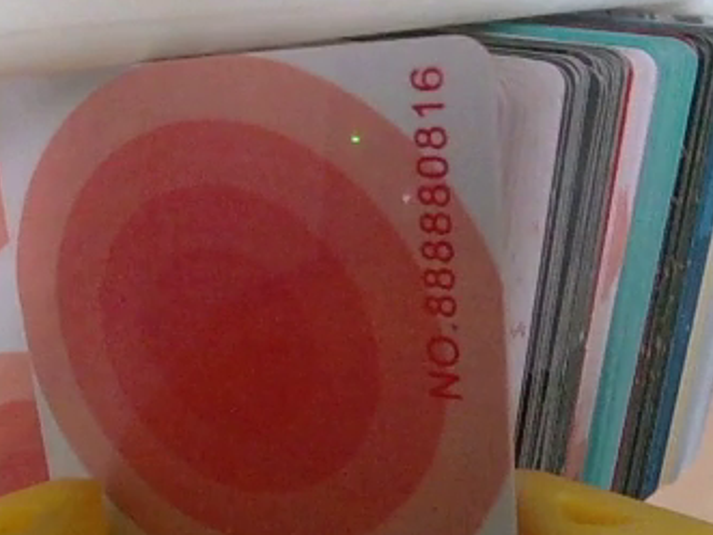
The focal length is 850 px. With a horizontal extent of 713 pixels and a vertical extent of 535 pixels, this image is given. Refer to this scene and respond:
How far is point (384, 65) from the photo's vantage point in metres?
0.07

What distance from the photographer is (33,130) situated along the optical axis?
0.262ft

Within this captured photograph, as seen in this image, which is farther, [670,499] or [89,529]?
[670,499]

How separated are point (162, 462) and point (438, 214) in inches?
1.54

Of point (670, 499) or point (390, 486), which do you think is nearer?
point (390, 486)

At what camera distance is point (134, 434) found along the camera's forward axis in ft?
0.28

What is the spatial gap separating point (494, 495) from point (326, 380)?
0.054 ft

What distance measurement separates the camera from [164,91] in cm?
7.3

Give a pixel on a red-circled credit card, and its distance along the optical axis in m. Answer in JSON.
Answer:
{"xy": [253, 326], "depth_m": 0.075}

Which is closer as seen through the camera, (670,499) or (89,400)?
(89,400)

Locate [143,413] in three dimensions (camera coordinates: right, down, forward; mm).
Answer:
(-21, 14, 84)

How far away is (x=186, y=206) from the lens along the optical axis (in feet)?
0.24

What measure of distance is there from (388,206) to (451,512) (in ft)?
0.09

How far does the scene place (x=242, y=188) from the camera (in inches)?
2.83

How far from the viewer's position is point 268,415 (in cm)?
7.7

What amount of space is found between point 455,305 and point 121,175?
3.3 cm

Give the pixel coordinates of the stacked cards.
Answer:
[640, 262]

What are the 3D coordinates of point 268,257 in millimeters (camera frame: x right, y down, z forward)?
(-8, -1, 73)

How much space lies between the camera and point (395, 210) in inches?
2.65
